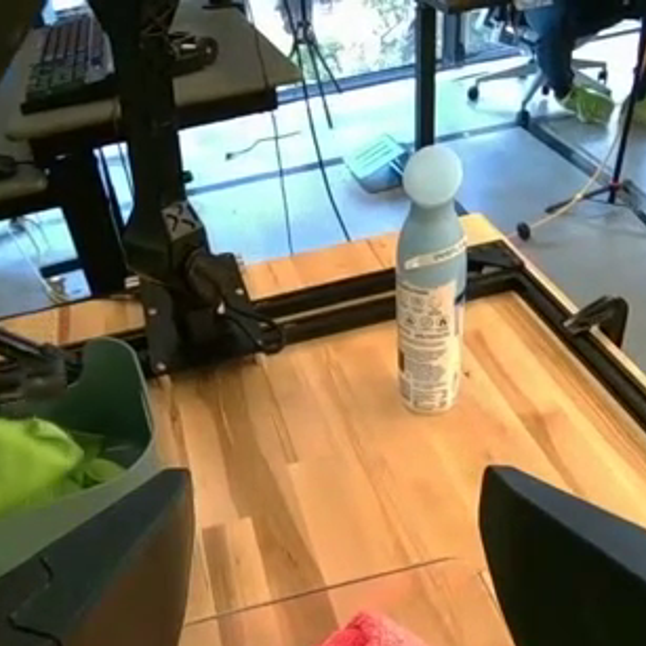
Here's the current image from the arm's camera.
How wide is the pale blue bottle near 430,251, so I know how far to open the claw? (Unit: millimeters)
around 56mm
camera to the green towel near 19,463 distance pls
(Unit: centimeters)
around 51.3cm
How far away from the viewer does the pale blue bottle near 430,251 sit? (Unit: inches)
around 21.7in
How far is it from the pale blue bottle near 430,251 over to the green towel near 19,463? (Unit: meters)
around 0.360m
